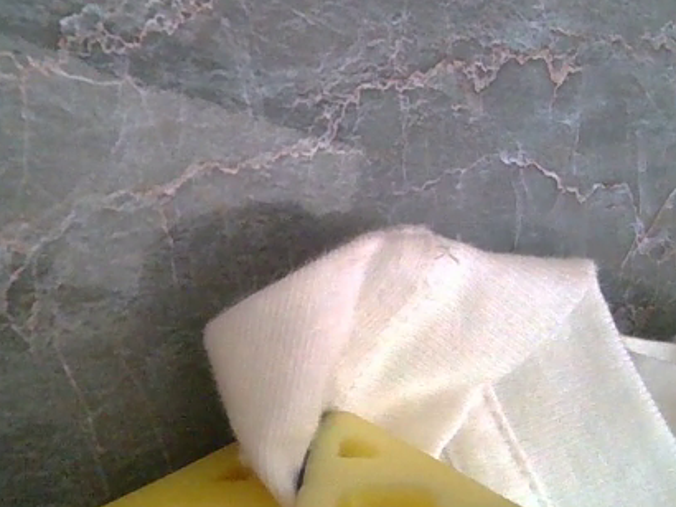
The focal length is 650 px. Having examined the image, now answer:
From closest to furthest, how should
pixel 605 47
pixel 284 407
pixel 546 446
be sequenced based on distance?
pixel 284 407, pixel 546 446, pixel 605 47

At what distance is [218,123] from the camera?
0.086m

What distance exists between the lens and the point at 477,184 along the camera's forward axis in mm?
121

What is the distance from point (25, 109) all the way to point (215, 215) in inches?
1.10

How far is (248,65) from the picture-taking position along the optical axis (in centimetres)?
8.7

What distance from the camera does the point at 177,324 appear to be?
0.087 m

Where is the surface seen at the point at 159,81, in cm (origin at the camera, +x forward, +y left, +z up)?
(7.9, 2.3, 2.2)

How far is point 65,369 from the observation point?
7.8cm

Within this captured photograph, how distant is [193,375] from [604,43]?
0.357 ft

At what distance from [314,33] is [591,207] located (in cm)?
8.1

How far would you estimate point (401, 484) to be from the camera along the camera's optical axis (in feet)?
0.227

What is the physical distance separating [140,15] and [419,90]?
0.161 ft

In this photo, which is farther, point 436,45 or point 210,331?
point 436,45

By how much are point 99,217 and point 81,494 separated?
36mm

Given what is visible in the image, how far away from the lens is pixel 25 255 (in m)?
0.073

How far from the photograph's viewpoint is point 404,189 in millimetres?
109

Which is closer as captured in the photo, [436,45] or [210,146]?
[210,146]

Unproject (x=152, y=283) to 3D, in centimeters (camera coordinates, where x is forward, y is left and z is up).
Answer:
(8.4, 2.4, -0.4)

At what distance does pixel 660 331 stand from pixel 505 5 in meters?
0.101

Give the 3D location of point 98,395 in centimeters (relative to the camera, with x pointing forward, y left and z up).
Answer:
(8.2, 3.1, -1.8)

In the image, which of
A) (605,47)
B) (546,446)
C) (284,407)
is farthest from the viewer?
(605,47)

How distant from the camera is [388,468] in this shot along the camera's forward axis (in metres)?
0.072

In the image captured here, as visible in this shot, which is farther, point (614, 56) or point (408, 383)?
point (614, 56)
